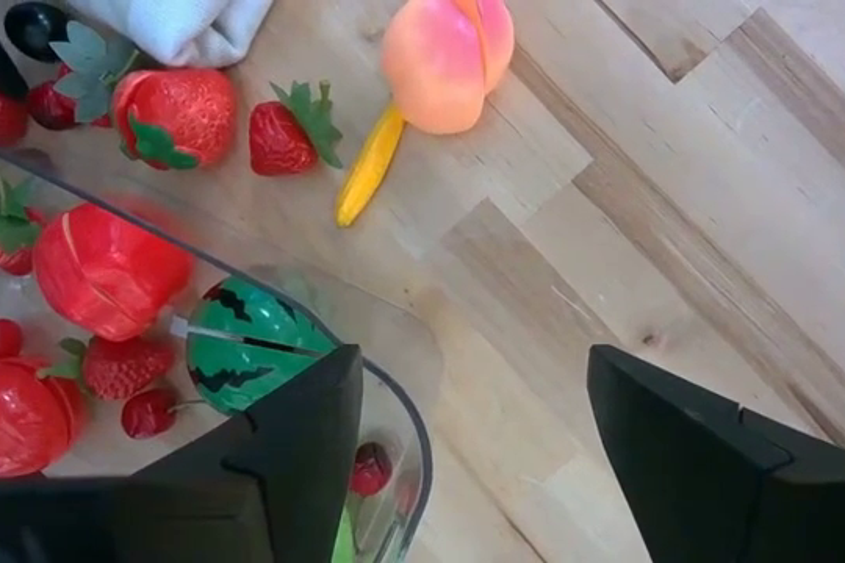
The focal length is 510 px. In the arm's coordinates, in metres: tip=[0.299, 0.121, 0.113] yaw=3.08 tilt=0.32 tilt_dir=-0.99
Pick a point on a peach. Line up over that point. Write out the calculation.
Peach: pixel (448, 38)
Spot straight below the gripper: (518, 294)
Gap right in the image: about -0.025 m
Gap up in the image: about 0.098 m
Image right, in the arm's axes = (cos(yaw), sin(yaw)) = (cos(3.08), sin(3.08)) = (-0.998, 0.062)
Image up, in the arm's axes = (-sin(yaw), cos(yaw)) = (-0.062, -0.998)
Move = gap right * image right + gap up * image up = -0.025 * (-0.998, 0.062) + 0.098 * (-0.062, -0.998) = (0.019, -0.099) m
Target = tip + move = (0.299, 0.121) + (0.019, -0.099) = (0.318, 0.022) m
Length of the move = sqrt(0.019^2 + (-0.099)^2) = 0.101 m
Lined up already (within 0.02 m)? 0.101 >= 0.02, so no
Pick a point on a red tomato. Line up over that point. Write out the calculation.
Red tomato: pixel (115, 271)
Spot straight below the gripper: (518, 294)
Gap right in the image: about -0.150 m
Gap up in the image: about 0.013 m
Image right, in the arm's axes = (cos(yaw), sin(yaw)) = (cos(3.08), sin(3.08)) = (-0.998, 0.062)
Image up, in the arm's axes = (-sin(yaw), cos(yaw)) = (-0.062, -0.998)
Move = gap right * image right + gap up * image up = -0.150 * (-0.998, 0.062) + 0.013 * (-0.062, -0.998) = (0.149, -0.022) m
Target = tip + move = (0.299, 0.121) + (0.149, -0.022) = (0.448, 0.099) m
Length of the move = sqrt(0.149^2 + (-0.022)^2) = 0.151 m
Lined up already (within 0.02 m)? 0.151 >= 0.02, so no
